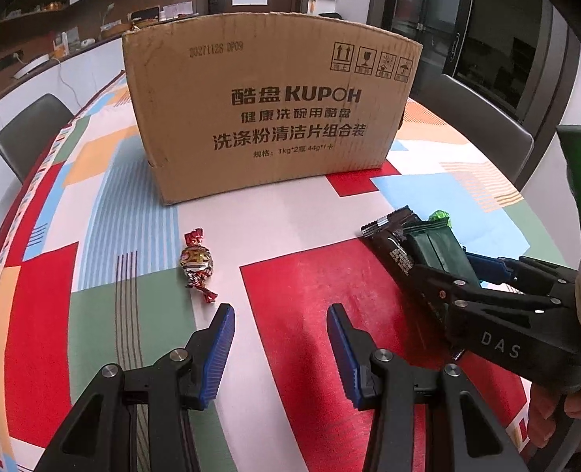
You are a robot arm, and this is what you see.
The difference in camera distance, point (x=317, y=227) minus point (x=429, y=282), is 6.0 centimetres.
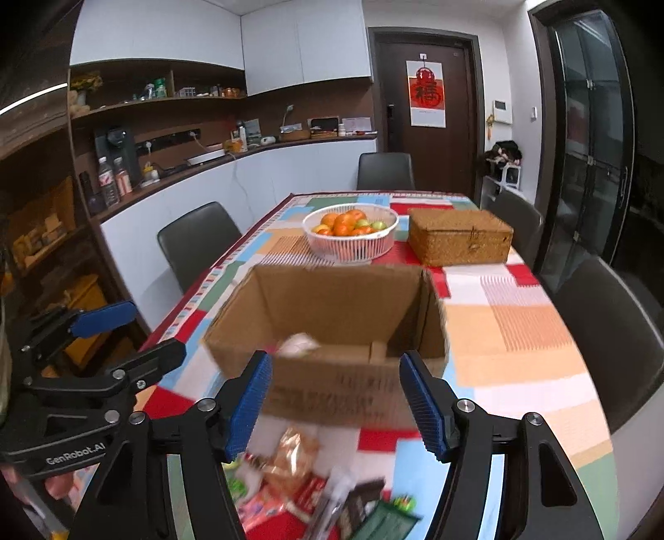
The difference in camera distance, point (x=186, y=143) minus point (x=359, y=366), is 124.1 centimetres.
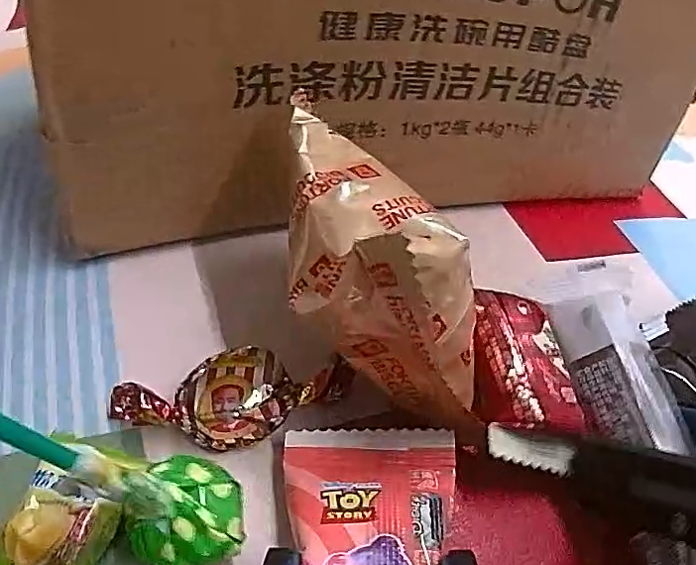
The difference in camera distance, point (x=655, y=299) minus point (x=104, y=397), is 5.7 centimetres.
